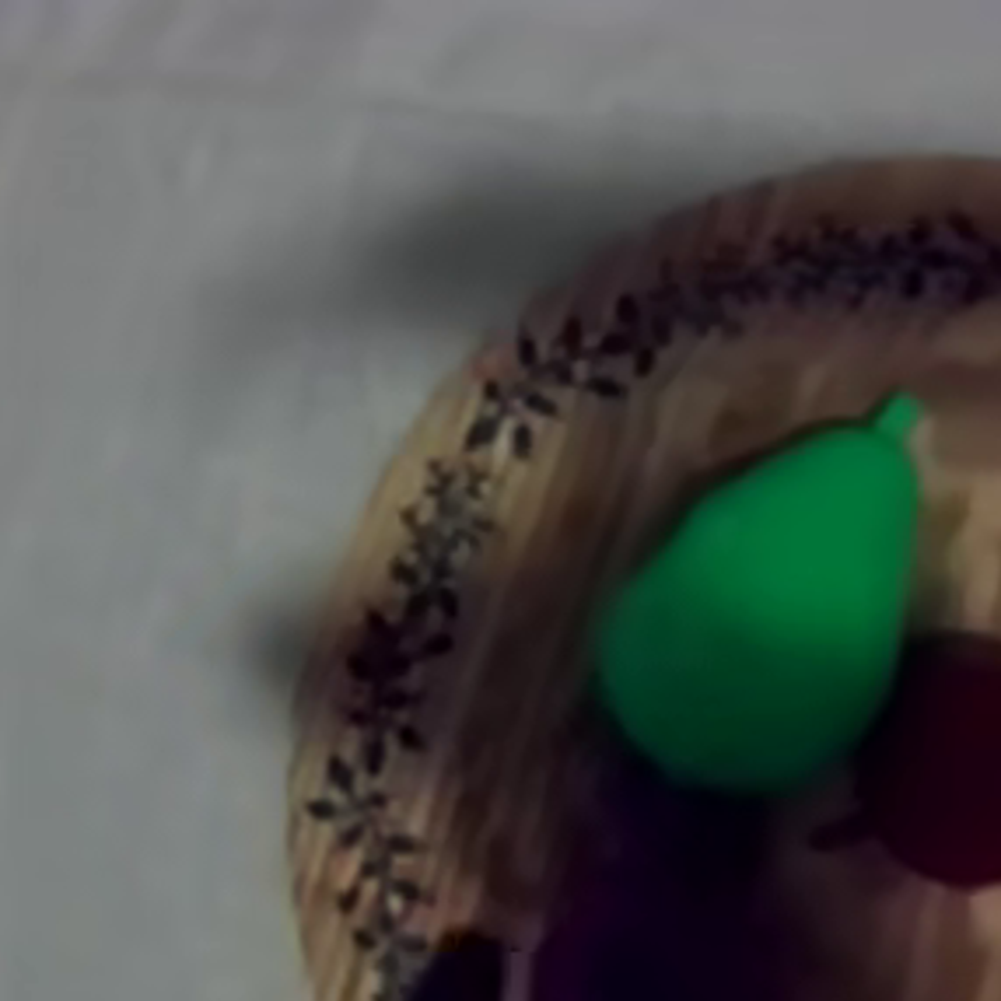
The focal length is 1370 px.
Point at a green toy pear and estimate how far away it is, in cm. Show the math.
Pixel: (750, 624)
Edges: (655, 762), (912, 462)
Size in pixels = √((912 - 655)² + (762 - 462)²) = 395 px
Actual size ≈ 8.1 cm
Depth = focal length × actual size / size in pixels = 1370 × 8.1 / 395 = 28.1 cm
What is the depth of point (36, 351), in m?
0.335
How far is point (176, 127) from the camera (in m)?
0.325
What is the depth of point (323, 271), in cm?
32.1
